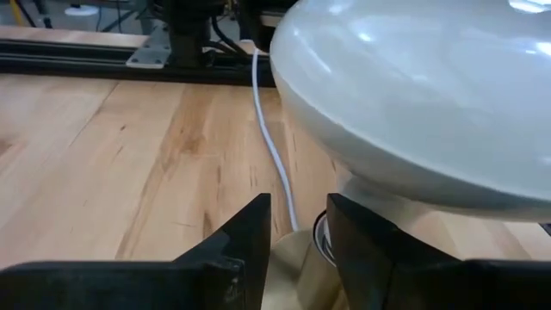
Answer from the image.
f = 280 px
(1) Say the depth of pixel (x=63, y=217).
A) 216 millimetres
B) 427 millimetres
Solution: A
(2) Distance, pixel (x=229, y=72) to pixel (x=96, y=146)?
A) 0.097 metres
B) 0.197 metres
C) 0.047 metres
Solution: B
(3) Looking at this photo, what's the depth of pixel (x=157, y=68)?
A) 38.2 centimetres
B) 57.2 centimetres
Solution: A
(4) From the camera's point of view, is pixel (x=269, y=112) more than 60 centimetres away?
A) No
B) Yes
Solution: A
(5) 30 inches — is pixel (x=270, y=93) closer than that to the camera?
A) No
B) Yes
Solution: B
